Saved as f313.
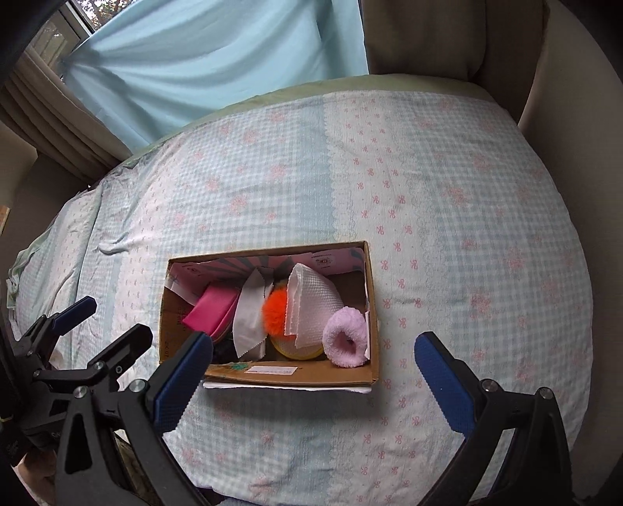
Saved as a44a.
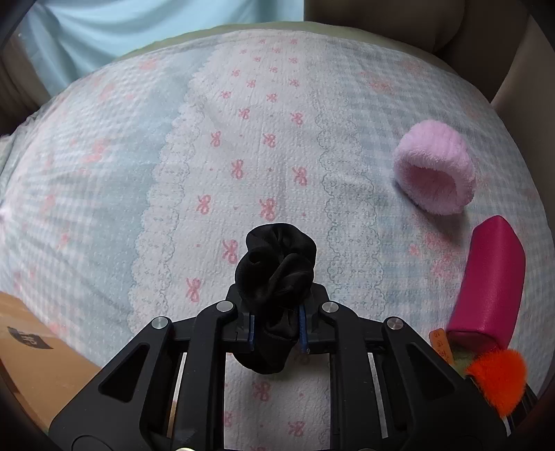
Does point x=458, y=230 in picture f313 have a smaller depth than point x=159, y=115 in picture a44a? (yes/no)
No
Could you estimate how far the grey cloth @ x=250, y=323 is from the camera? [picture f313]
About 33.1 cm
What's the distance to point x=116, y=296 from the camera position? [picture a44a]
About 14.8 cm
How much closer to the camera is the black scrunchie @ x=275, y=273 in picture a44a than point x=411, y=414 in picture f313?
17.9 cm
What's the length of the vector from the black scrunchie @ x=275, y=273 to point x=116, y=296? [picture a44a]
About 16.9 cm
